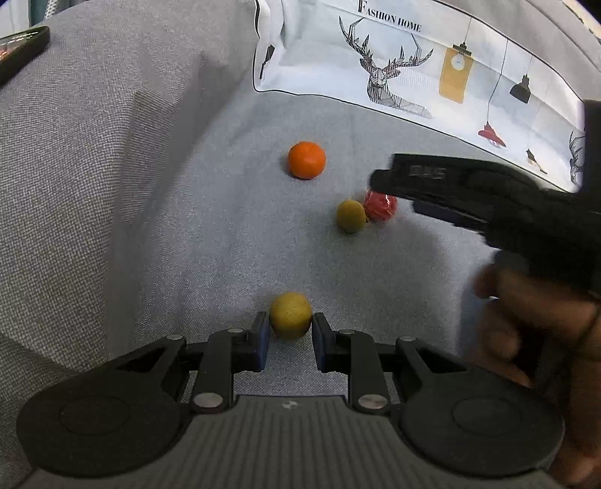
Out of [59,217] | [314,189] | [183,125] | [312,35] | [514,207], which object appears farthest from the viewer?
[312,35]

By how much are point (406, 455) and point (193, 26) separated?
251mm

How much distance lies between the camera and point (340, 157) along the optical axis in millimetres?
298

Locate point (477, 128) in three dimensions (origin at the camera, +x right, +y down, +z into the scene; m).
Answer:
(0.369, -0.245, 0.429)

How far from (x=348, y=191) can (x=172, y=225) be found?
0.168 m

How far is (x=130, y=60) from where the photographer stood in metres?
0.099

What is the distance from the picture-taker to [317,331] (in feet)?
0.396

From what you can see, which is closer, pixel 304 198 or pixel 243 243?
pixel 243 243

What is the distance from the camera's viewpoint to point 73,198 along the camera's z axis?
0.074m

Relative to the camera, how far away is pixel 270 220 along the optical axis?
9.21 inches

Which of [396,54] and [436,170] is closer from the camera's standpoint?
[436,170]

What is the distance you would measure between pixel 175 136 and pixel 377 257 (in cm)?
18.3

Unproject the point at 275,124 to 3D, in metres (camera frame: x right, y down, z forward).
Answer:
(-0.021, -0.154, 0.314)

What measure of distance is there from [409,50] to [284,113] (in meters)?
0.307

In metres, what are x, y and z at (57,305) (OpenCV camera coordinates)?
(-0.076, 0.017, 0.065)

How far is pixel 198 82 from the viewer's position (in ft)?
0.519

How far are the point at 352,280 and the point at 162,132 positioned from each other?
0.558 feet

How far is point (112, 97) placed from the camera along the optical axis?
0.293ft

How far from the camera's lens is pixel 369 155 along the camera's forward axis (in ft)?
1.018

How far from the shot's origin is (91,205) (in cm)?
8.0

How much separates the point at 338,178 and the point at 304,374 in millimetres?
193

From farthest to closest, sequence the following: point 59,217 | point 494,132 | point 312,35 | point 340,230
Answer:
point 494,132
point 312,35
point 340,230
point 59,217

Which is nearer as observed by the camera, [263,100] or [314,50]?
[263,100]
